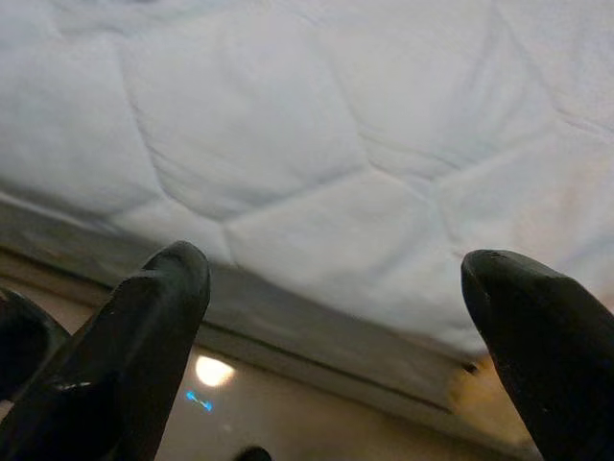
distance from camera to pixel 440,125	21.1 centimetres
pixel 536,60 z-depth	22.5 centimetres
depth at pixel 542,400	7.2 centimetres
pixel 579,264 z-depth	20.0 centimetres
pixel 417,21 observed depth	22.6 centimetres
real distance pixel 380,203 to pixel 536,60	12.8 centimetres
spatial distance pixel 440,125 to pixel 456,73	3.4 centimetres
